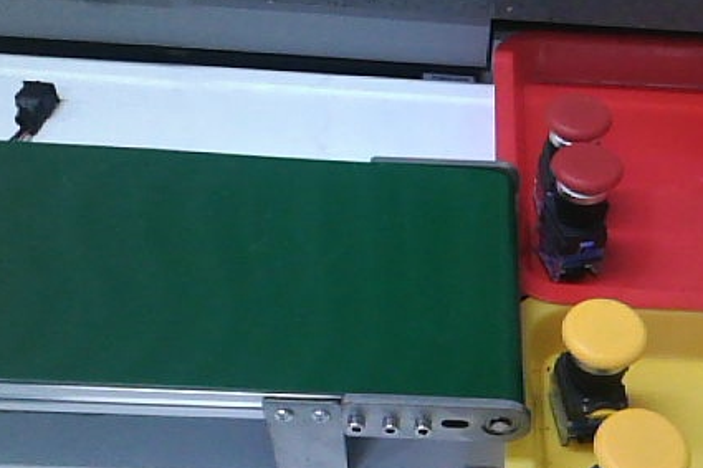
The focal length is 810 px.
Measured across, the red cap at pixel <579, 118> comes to 0.035 m.
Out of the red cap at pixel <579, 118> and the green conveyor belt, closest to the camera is the green conveyor belt.
